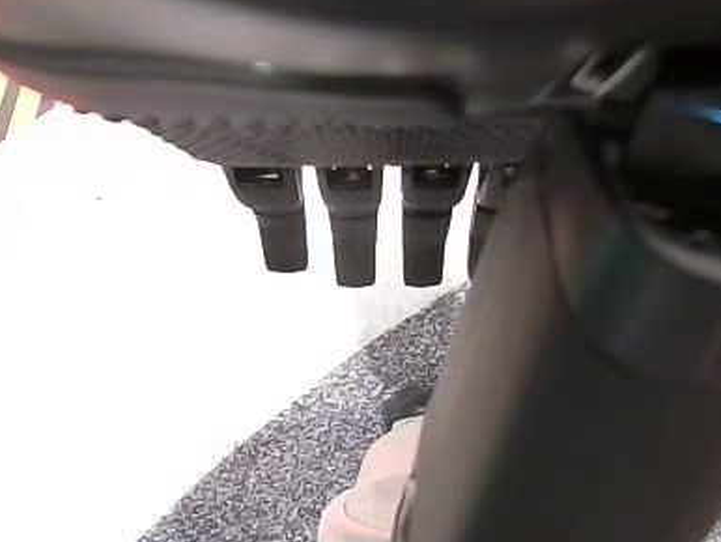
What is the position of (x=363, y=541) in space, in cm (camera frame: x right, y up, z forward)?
(0.1, -8.9, 18.1)

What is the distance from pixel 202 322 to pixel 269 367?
81 mm

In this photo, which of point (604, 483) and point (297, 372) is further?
point (297, 372)

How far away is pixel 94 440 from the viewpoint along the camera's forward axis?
1.732 ft

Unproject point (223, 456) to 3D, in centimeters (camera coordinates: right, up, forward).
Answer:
(-12.7, -17.2, 51.3)

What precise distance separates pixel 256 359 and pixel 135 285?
147 millimetres

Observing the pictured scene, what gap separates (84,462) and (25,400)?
3.46 inches

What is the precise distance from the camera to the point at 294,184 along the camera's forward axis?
5.47 inches

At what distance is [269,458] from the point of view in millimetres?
509

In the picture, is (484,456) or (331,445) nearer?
(484,456)

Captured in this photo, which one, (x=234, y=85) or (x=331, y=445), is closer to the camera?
(x=234, y=85)

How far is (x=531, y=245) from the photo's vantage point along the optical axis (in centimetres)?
6.1

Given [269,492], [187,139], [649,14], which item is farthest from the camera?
[269,492]

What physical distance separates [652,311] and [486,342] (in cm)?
2.1

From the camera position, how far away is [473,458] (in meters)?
0.07

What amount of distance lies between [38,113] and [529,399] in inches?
28.08

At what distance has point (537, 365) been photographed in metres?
0.06

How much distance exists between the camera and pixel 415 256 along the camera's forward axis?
19.2 cm

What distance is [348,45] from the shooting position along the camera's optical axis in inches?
2.17

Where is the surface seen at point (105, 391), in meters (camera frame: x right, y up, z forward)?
(-0.244, -0.116, 0.541)

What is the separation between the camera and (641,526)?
0.07 metres

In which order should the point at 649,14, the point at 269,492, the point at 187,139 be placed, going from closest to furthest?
the point at 649,14 < the point at 187,139 < the point at 269,492

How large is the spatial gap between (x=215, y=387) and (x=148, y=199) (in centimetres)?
20.9
